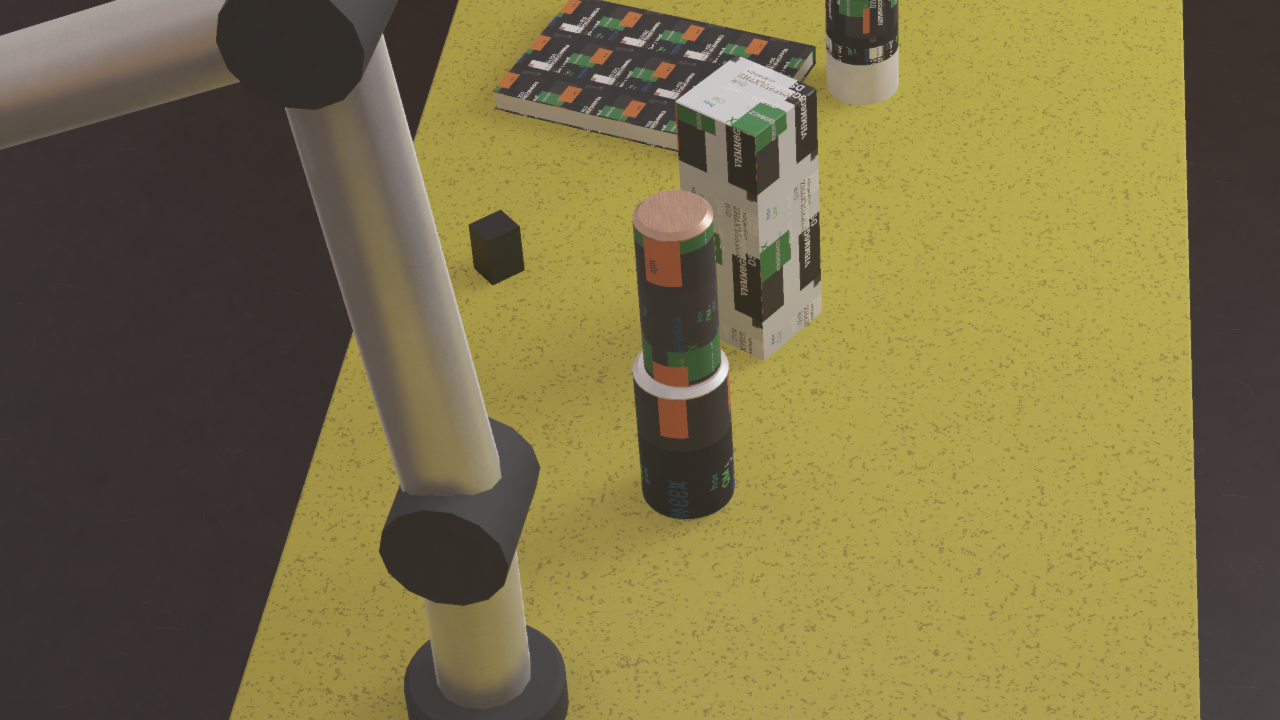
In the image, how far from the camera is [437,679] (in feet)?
5.98

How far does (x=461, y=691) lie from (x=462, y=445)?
0.21 meters

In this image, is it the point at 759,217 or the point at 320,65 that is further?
the point at 759,217

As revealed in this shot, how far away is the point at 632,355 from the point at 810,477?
0.19 m

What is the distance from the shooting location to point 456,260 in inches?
87.33

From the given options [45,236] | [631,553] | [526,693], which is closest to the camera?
[526,693]

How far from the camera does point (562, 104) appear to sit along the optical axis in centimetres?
233.7

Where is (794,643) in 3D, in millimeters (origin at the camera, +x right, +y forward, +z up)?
(104, 1884, -190)

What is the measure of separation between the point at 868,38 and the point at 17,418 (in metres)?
1.42

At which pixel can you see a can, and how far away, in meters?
[677, 288], 1.840 meters

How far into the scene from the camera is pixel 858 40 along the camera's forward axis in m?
2.30

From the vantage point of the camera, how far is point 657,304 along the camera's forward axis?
1.85 m

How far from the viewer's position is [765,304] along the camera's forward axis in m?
2.07

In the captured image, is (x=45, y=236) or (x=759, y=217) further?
(x=45, y=236)

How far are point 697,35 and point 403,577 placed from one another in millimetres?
818

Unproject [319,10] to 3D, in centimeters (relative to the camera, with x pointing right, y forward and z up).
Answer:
(-16.5, 144.9, 18.0)

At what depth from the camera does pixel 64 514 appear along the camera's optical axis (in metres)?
3.19

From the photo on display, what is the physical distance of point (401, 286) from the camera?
1.59m
